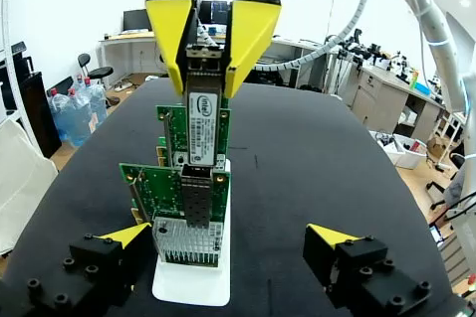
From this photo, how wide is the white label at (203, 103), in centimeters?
about 1.3 centimeters
